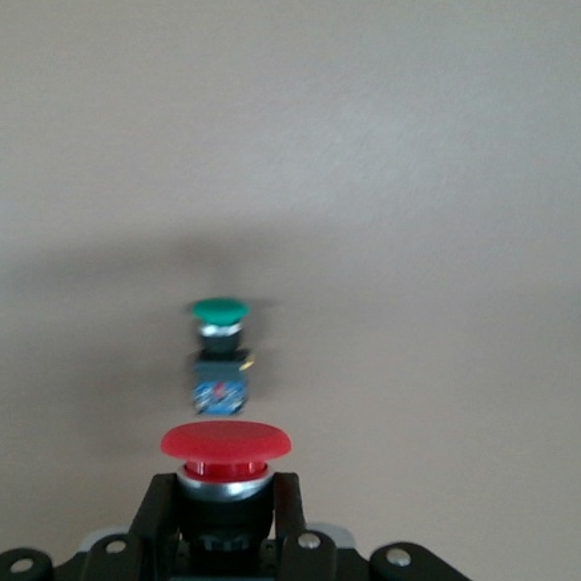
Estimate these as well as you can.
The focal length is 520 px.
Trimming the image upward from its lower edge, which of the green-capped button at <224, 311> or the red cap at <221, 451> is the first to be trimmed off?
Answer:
the red cap
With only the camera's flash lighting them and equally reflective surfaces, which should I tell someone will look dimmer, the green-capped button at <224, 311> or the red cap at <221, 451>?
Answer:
the green-capped button
